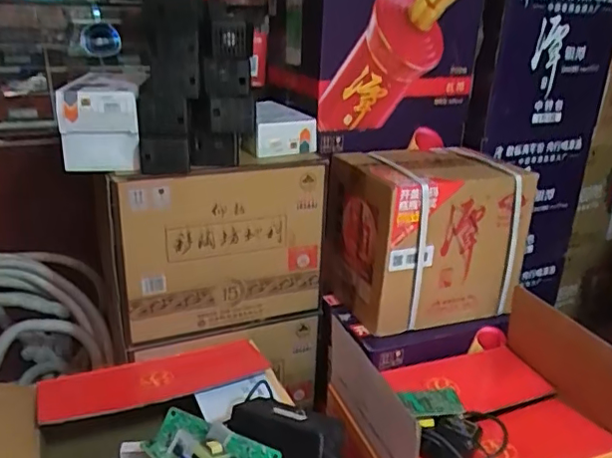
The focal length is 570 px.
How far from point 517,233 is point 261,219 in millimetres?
472

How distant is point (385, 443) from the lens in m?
0.792

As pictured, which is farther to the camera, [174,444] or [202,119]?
[202,119]

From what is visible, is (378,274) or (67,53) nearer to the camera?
(378,274)

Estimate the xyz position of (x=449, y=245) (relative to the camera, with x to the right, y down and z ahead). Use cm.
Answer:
(25.3, 2.9, 100.7)

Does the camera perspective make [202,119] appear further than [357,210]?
No

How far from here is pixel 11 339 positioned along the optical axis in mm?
1210

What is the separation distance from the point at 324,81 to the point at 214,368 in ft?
1.860

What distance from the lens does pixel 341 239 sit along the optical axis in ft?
3.614

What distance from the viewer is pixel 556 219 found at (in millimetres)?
1335

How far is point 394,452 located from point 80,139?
64.6cm

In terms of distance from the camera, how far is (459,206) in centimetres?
98.3

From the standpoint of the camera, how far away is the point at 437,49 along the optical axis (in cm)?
112.7

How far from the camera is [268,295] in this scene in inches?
42.56

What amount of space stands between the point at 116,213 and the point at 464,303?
0.644m

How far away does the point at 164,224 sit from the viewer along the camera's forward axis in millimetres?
945

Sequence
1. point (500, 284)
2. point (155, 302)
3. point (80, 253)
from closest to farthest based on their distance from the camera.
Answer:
point (155, 302) → point (500, 284) → point (80, 253)

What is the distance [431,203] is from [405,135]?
0.266 m

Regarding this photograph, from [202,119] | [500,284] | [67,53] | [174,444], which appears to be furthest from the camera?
[67,53]

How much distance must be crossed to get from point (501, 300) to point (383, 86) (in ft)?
1.553

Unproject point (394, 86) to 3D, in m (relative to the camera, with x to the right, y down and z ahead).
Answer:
(0.174, -0.282, 1.121)

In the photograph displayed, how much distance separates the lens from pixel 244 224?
0.989 metres

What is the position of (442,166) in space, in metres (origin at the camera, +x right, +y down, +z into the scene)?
(0.263, -0.120, 1.101)
